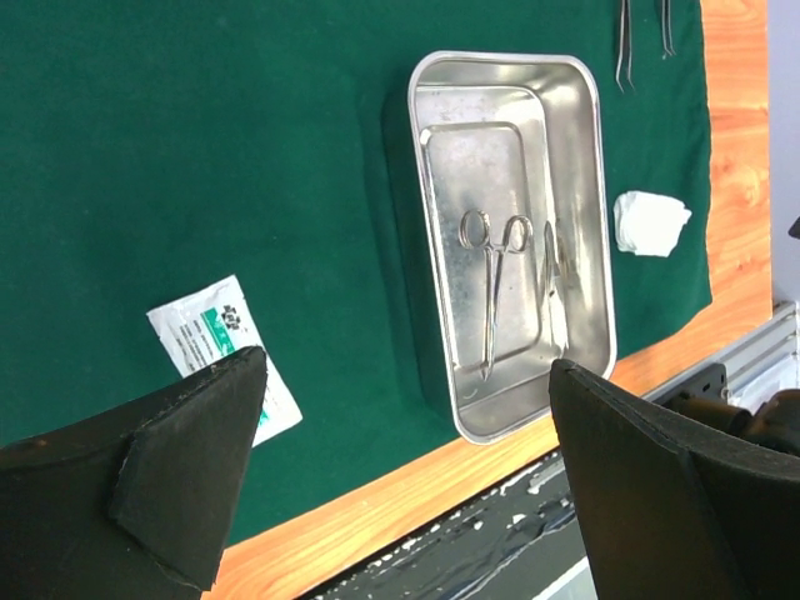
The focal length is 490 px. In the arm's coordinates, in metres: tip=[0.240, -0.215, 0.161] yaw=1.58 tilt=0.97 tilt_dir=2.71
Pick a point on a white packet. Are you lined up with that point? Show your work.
White packet: at (201, 328)
Where the gripper would land, going straight down: (268, 326)
Gap right in the image ≈ -0.036 m
Gap up in the image ≈ 0.000 m
Image right, in the arm's axes = (cos(yaw), sin(yaw)) = (cos(1.58), sin(1.58)) = (-0.009, 1.000)
Image up, in the arm's axes = (-sin(yaw), cos(yaw)) = (-1.000, -0.009)
Move = gap right × image right + gap up × image up = -0.036 × (-0.009, 1.000) + 0.000 × (-1.000, -0.009) = (0.000, -0.036) m
Target = tip + move = (0.240, -0.215) + (0.000, -0.036) = (0.240, -0.251) m
Length of the move = √(0.000² + (-0.036)²) = 0.036 m
Lined up (within 0.02 m)? 0.036 ≥ 0.02, so no
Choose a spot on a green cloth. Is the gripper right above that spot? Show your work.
Green cloth: at (190, 144)
Where the gripper would land, going straight down: (268, 326)
Gap right in the image ≈ -0.043 m
Gap up in the image ≈ 0.093 m
Image right, in the arm's axes = (cos(yaw), sin(yaw)) = (cos(1.58), sin(1.58)) = (-0.009, 1.000)
Image up, in the arm's axes = (-sin(yaw), cos(yaw)) = (-1.000, -0.009)
Move = gap right × image right + gap up × image up = -0.043 × (-0.009, 1.000) + 0.093 × (-1.000, -0.009) = (-0.093, -0.044) m
Target = tip + move = (0.240, -0.215) + (-0.093, -0.044) = (0.147, -0.259) m
Length of the move = √((-0.093)² + (-0.044)²) = 0.103 m
Lined up (within 0.02 m)? 0.103 ≥ 0.02, so no
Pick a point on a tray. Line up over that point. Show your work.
Tray: at (504, 124)
Where the gripper would land, going straight down: (268, 326)
Gap right in the image ≈ 0.166 m
Gap up in the image ≈ 0.143 m
Image right, in the arm's axes = (cos(yaw), sin(yaw)) = (cos(1.58), sin(1.58)) = (-0.009, 1.000)
Image up, in the arm's axes = (-sin(yaw), cos(yaw)) = (-1.000, -0.009)
Move = gap right × image right + gap up × image up = 0.166 × (-0.009, 1.000) + 0.143 × (-1.000, -0.009) = (-0.144, 0.165) m
Target = tip + move = (0.240, -0.215) + (-0.144, 0.165) = (0.096, -0.050) m
Length of the move = √((-0.144)² + 0.165²) = 0.219 m
Lined up already (within 0.02 m)? 0.219 ≥ 0.02, so no
